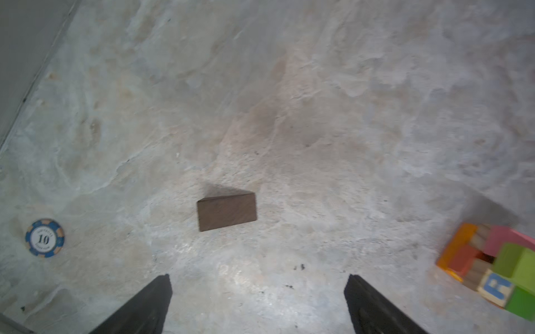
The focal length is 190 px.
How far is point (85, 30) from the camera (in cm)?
20.7
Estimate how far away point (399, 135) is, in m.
0.216
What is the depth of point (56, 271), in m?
0.214
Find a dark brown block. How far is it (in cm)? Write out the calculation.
Position in the image: (221, 211)
Endpoints: (198, 215), (255, 208)
Apparent size = sqrt((255 - 198)^2 + (215 - 208)^2) = 57 px
True size: about 6.2 cm
Distance from the camera = focal length * true size / apparent size = 190 * 6.2 / 57 = 20.7 cm
